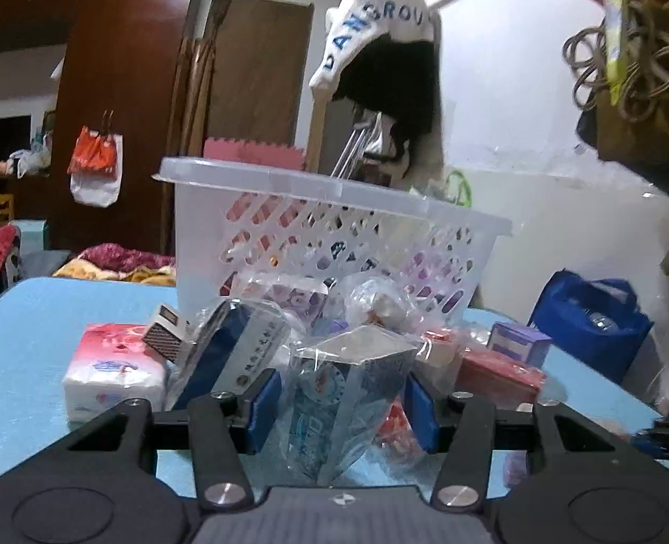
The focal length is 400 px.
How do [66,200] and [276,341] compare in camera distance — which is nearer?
[276,341]

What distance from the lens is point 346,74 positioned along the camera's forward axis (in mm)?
1214

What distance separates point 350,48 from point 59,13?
205.8 cm

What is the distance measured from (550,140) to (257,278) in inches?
35.32

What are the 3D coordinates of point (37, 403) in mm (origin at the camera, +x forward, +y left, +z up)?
(161, 164, -70)

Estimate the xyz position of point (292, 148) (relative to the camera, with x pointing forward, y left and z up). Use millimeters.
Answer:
(2766, 308, 903)

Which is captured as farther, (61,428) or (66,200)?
(66,200)

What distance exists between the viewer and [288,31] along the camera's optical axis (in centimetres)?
254.9

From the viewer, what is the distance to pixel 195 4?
204.6 centimetres

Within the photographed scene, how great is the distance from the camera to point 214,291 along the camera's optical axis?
253 mm

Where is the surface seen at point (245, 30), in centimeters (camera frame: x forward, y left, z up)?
(246.5, 65.7, 178.6)

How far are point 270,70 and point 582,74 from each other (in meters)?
2.54

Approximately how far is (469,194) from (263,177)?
106.5 cm

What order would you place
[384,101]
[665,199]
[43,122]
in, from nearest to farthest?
1. [665,199]
2. [384,101]
3. [43,122]

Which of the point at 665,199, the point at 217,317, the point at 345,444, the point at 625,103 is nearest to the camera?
the point at 345,444

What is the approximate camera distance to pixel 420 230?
278 mm

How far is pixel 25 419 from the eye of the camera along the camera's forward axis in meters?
0.15

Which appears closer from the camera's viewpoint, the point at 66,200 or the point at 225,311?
the point at 225,311

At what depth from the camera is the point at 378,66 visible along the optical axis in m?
1.25

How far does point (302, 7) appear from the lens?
251.0 cm

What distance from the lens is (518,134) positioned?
952 mm

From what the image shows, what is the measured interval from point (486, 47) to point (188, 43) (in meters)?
1.93

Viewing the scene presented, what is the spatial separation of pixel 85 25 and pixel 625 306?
9.379ft
